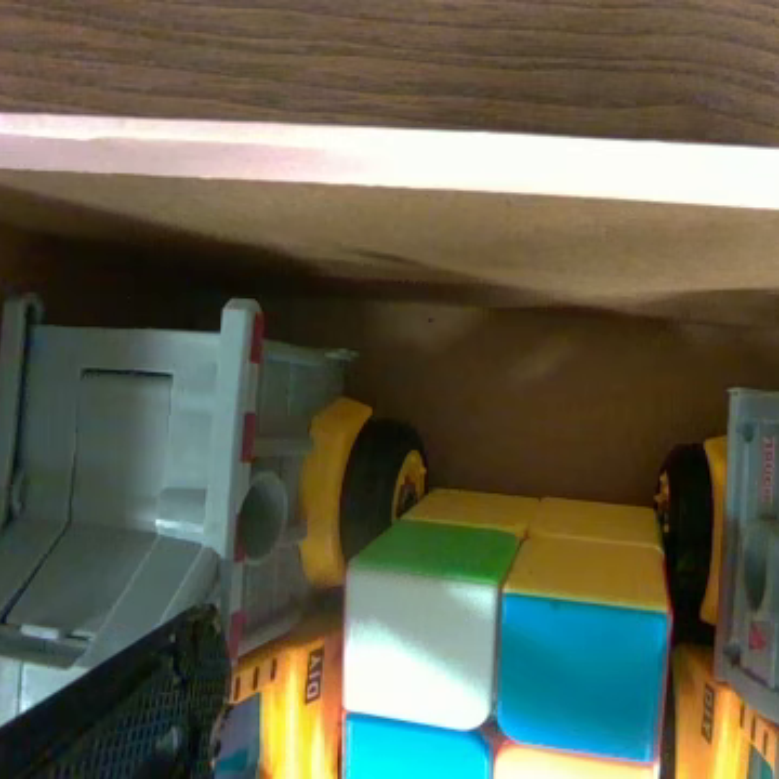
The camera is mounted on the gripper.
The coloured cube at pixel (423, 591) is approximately two centimetres in width.
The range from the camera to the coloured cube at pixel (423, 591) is eleven centimetres.
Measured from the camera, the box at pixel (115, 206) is nine centimetres away.
